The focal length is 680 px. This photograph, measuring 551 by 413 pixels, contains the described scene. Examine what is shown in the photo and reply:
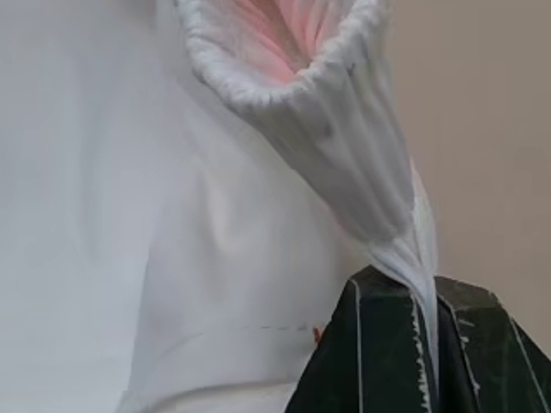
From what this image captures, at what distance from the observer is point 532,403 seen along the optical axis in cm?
6.0

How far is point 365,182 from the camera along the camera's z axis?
2.84 inches

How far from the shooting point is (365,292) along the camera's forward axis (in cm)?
7.3

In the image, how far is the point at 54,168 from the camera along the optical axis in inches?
7.87

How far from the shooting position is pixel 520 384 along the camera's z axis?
0.204 ft

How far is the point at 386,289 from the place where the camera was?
0.240ft

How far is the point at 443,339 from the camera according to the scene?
0.07m

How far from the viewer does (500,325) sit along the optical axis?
0.07 meters
